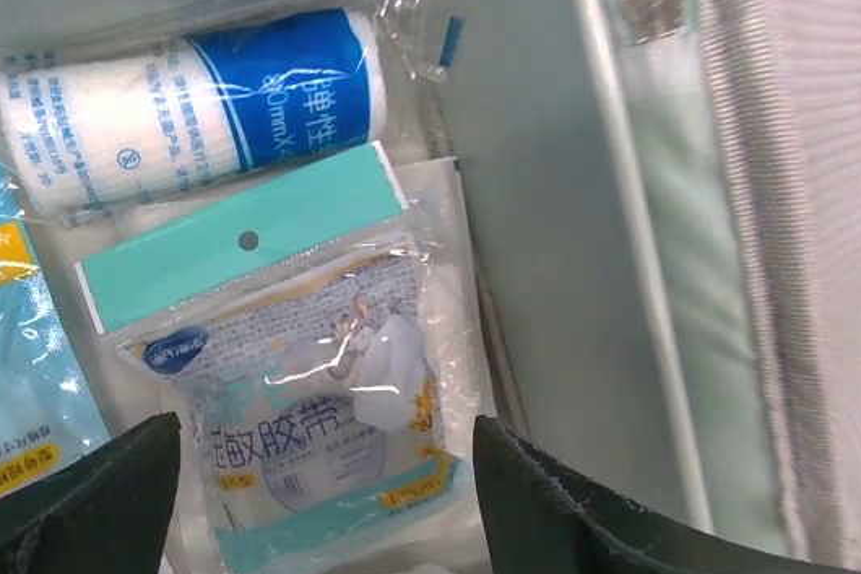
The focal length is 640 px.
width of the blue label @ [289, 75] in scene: 3.2 centimetres
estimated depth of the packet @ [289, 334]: 14.4 centimetres
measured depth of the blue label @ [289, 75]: 13.7 centimetres
